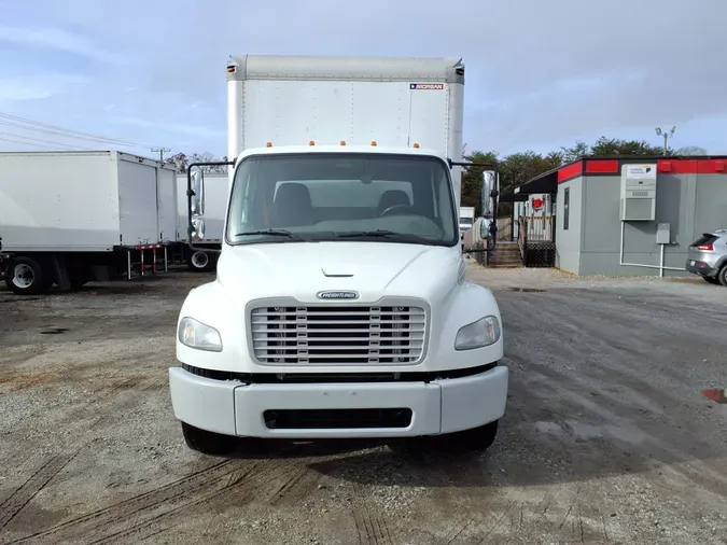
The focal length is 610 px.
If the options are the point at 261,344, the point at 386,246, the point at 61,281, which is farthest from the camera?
the point at 61,281

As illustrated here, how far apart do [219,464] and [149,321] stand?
7153mm

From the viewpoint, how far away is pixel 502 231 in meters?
30.8

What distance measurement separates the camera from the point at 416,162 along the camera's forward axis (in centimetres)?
526

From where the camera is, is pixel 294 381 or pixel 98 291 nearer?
pixel 294 381

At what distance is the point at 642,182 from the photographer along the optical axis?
18.2 m

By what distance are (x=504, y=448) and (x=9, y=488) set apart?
11.3 ft

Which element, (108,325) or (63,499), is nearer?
(63,499)

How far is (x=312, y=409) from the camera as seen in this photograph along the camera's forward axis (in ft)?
12.2

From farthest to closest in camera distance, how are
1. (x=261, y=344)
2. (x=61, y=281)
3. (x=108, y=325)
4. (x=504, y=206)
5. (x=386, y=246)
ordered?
1. (x=504, y=206)
2. (x=61, y=281)
3. (x=108, y=325)
4. (x=386, y=246)
5. (x=261, y=344)

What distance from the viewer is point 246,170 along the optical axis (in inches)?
205

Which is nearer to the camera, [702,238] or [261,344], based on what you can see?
[261,344]

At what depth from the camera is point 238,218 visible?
499 centimetres

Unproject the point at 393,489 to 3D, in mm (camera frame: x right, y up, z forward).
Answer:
(196, -1414, 4004)

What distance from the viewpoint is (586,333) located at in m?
9.61

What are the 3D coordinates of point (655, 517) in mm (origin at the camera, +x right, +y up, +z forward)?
(1725, -1448, 3631)

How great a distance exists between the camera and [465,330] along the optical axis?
3900mm

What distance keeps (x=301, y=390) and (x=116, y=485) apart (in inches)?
59.2

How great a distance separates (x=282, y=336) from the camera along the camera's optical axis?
148 inches

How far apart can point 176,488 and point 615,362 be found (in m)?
5.64

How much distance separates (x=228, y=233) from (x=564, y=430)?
10.5 feet

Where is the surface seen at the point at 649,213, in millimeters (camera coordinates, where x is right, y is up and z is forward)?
(8559, 1754, 18359)

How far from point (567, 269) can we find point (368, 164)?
16.9 m
